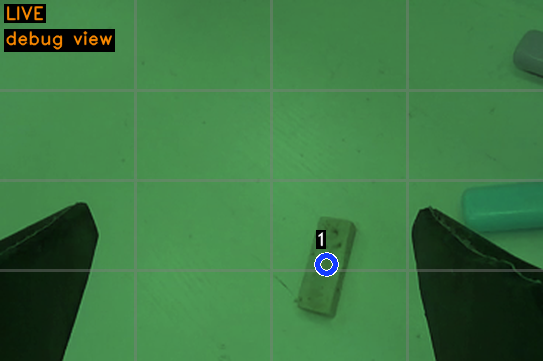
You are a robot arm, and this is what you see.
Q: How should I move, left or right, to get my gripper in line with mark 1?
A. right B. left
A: A. right
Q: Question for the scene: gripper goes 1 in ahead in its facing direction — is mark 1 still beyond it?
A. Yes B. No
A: A. Yes
